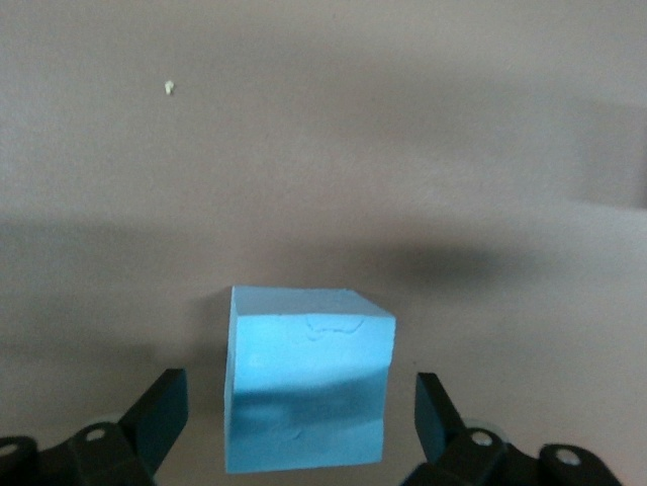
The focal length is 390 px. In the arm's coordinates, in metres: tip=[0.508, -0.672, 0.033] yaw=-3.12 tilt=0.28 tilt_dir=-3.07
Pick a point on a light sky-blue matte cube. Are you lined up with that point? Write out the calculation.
Light sky-blue matte cube: pixel (308, 376)
Spot straight below the gripper: (302, 395)
Gap right in the image ~ -0.002 m
Gap up in the image ~ 0.018 m
Image right, in the arm's axes = (cos(yaw), sin(yaw)) = (cos(-3.12), sin(-3.12)) = (-1.000, -0.022)
Image up, in the arm's axes = (-sin(yaw), cos(yaw)) = (0.022, -1.000)
Move = gap right * image right + gap up * image up = -0.002 * (-1.000, -0.022) + 0.018 * (0.022, -1.000) = (0.002, -0.018) m
Target = tip + move = (0.508, -0.672) + (0.002, -0.018) = (0.510, -0.690) m
Distance to move = sqrt(0.002**2 + (-0.018)**2) = 0.018 m
Lined up (within 0.02 m)? 0.018 < 0.02, so yes
